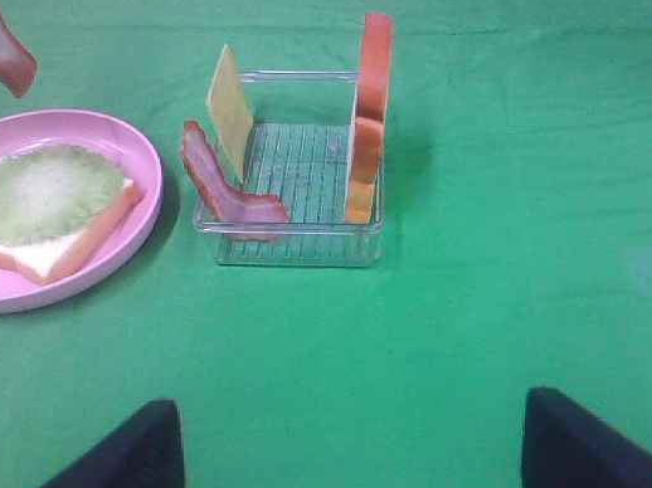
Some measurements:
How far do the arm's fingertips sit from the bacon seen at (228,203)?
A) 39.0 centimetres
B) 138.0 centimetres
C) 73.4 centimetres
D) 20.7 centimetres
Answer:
A
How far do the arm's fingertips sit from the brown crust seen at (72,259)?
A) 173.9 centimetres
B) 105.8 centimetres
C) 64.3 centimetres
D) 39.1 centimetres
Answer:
D
